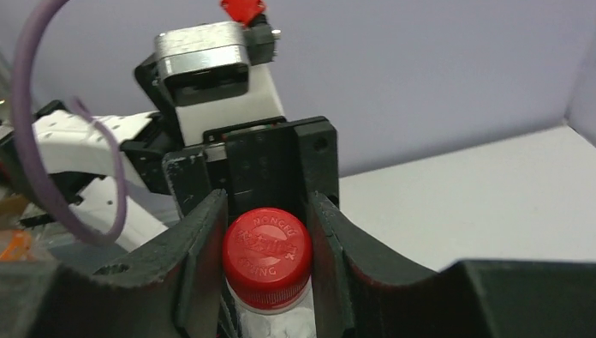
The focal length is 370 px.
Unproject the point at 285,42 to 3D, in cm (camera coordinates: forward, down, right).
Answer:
(63.8, -22.0, -2.2)

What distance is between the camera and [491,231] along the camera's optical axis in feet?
2.24

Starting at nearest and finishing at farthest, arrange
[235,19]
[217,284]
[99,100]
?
[217,284], [235,19], [99,100]

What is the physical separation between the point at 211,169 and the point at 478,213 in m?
0.64

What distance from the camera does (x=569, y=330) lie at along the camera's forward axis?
3.2 centimetres

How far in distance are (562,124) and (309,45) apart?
1.986 ft

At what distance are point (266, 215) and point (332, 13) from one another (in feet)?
1.85

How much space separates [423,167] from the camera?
82.6 cm

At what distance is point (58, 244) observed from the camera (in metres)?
0.84

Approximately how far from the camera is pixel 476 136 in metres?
0.84

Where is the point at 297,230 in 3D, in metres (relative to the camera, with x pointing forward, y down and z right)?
(0.128, 0.021, 0.000)

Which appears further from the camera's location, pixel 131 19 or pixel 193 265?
pixel 131 19

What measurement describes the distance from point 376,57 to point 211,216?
631 mm

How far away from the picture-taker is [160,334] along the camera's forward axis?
6.2cm

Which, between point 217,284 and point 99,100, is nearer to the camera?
point 217,284

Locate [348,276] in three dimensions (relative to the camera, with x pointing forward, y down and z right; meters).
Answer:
(0.075, 0.021, 0.010)

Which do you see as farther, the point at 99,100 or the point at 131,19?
the point at 99,100

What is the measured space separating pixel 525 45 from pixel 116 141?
731 mm

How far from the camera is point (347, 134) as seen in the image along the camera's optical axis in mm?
787

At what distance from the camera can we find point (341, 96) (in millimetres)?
726

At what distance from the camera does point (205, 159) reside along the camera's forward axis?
192mm

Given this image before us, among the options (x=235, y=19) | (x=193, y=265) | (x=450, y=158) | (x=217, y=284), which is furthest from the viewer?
(x=450, y=158)

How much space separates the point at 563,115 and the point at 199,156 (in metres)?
0.91
